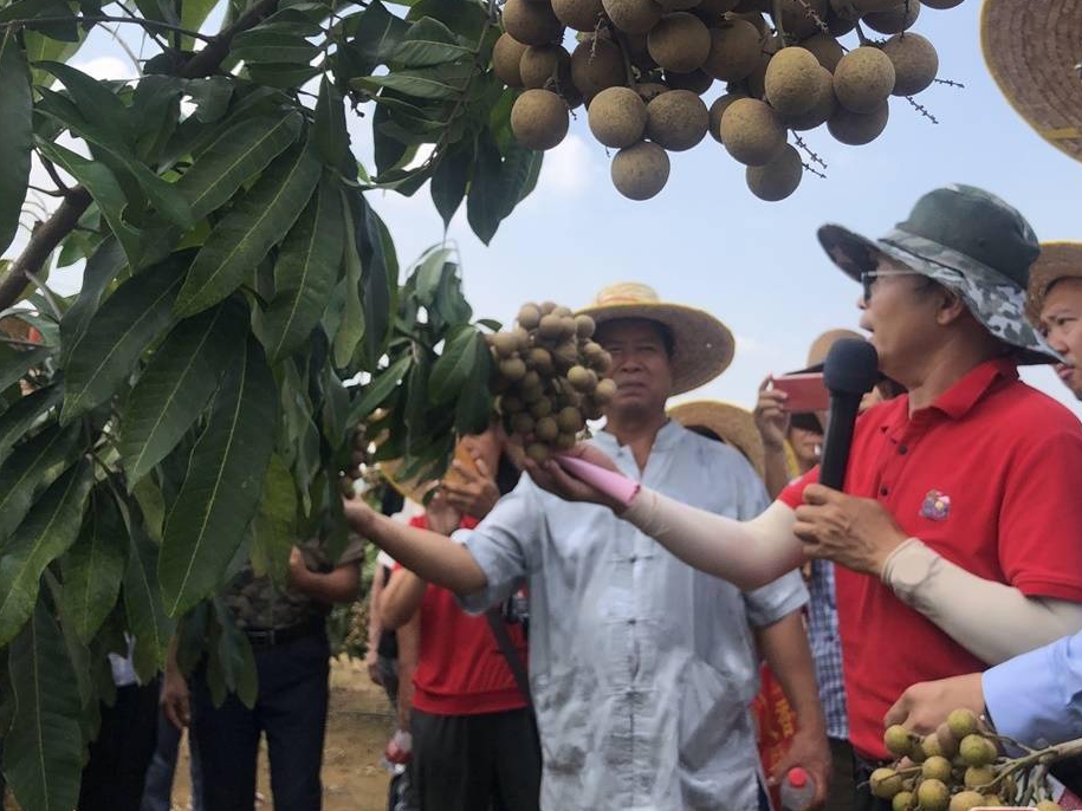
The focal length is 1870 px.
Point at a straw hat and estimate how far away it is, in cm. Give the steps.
Location: (681, 324)
Edges: (602, 289), (729, 365)
Size in pixels = √((729 - 602)² + (365 - 289)²) = 148 px
True size ≈ 26.6 cm
Distance from the camera = focal length · true size / size in pixels = 1870 · 26.6 / 148 = 336.1 cm
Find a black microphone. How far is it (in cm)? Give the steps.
Location: (844, 402)
Edges: (829, 486), (856, 339)
Size in pixels = √((856 - 829)² + (486 - 339)²) = 149 px
True size ≈ 18.7 cm
Distance from the camera = focal length · true size / size in pixels = 1870 · 18.7 / 149 = 234.7 cm
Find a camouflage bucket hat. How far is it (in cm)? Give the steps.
Location: (959, 258)
Edges: (823, 226), (1058, 357)
Size in pixels = √((1058 - 823)² + (357 - 226)²) = 269 px
True size ≈ 34.5 cm
Distance from the camera = focal length · true size / size in pixels = 1870 · 34.5 / 269 = 239.8 cm
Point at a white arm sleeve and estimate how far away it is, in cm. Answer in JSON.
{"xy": [980, 604], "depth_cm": 211.8}
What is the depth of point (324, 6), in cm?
180.4
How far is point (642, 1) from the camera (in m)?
1.674
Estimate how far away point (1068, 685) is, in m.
1.863
